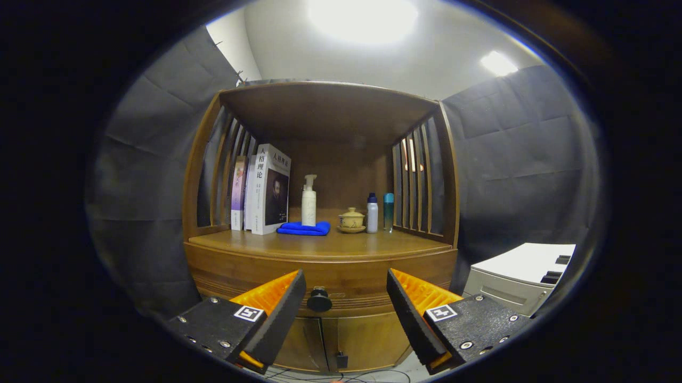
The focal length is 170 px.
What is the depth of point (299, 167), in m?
0.612
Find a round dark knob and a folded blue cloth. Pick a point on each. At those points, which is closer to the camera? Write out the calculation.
Round dark knob: pixel (319, 301), depth ≈ 19.6 cm
Folded blue cloth: pixel (303, 228), depth ≈ 44.4 cm
Depths: 19.6 < 44.4
Closer: round dark knob
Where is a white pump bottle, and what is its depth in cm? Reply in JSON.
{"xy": [308, 201], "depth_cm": 50.4}
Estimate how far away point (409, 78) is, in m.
1.303
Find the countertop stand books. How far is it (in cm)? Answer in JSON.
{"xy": [266, 191], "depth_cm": 41.6}
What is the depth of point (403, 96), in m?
0.332
